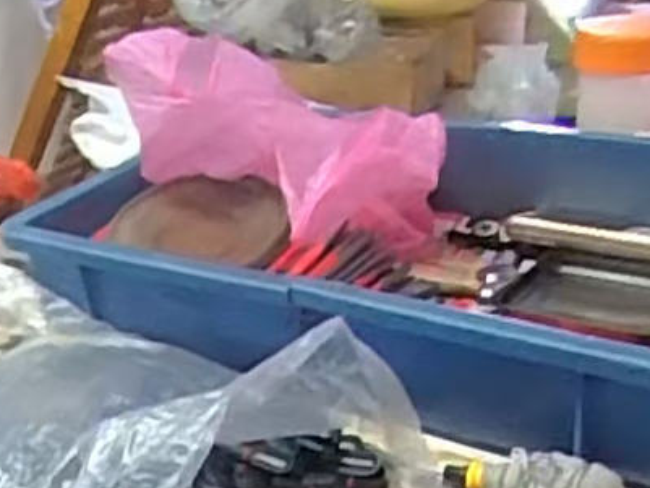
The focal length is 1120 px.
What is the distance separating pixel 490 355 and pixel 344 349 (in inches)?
2.96

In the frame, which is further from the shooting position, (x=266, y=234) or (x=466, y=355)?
(x=266, y=234)

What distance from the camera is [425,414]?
0.588 m

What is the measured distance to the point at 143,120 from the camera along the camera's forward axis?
0.682m

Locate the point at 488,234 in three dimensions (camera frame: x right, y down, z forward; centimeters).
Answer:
(10.9, -0.6, 77.7)

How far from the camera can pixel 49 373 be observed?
575 millimetres

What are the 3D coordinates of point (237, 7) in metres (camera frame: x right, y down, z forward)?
(-0.079, -0.213, 1.010)

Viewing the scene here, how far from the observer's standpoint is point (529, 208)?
77.1 cm

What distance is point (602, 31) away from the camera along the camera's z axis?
0.796 m

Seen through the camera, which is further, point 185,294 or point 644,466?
point 185,294

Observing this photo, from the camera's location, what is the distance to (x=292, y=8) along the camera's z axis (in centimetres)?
101.5

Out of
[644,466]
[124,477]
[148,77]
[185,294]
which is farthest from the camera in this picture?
[148,77]

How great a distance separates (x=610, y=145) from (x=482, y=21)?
0.441m

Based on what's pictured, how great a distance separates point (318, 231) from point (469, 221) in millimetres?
181

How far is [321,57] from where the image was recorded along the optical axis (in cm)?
102.3

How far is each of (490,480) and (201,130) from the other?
0.278 m

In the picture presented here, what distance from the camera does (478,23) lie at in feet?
3.792

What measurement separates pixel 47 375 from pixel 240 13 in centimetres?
52.1

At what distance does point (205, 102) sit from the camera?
658 millimetres

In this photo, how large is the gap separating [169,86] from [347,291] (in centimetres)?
18.6

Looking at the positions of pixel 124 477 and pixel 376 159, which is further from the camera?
pixel 376 159

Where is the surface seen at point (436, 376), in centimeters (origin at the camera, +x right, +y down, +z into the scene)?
(5.4, 6.6, 56.5)

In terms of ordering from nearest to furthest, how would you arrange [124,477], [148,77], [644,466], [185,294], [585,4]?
[124,477]
[644,466]
[185,294]
[148,77]
[585,4]
